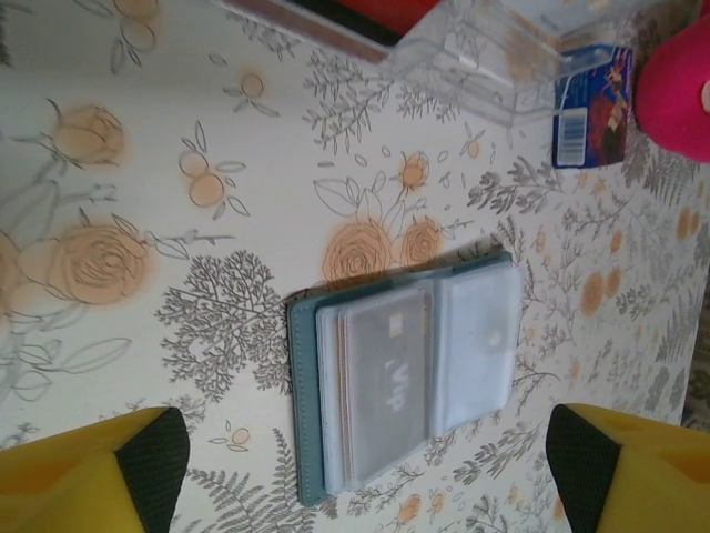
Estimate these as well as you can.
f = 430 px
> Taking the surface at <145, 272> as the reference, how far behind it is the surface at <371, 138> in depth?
49 millimeters
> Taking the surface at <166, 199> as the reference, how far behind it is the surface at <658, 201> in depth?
279 millimeters
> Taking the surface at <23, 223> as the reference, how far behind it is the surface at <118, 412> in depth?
25 millimeters
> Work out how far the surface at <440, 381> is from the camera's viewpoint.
237 millimeters
